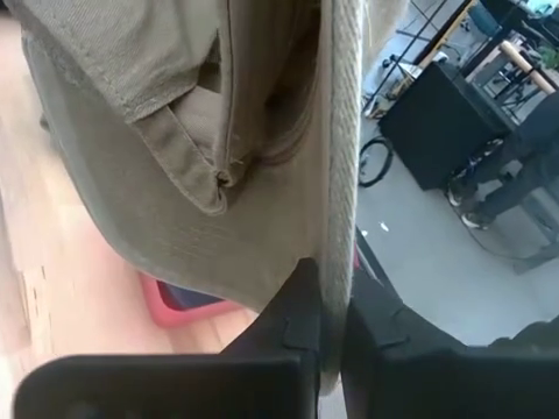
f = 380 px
Prompt: In the actual world, the spot at pixel <377, 129> is how far from the hat near <334, 233>, in meters?
Response: 2.70 m.

Prompt: The spot at pixel <495, 89> and the hat near <334, 233>: which one is nearer to the camera?
Response: The hat near <334, 233>.

Prompt: Relative to the camera, is the spot at pixel <557, 228> nearer than the spot at pixel <341, 96>? Yes or no?
Response: No.

Prompt: So how far away from us is the spot at pixel <400, 83> in this picture, in meters?
Response: 2.62 m.

Prompt: Give me the range from the camera to the spot at pixel <370, 231>. I need it in meters.
Response: 2.01 m.

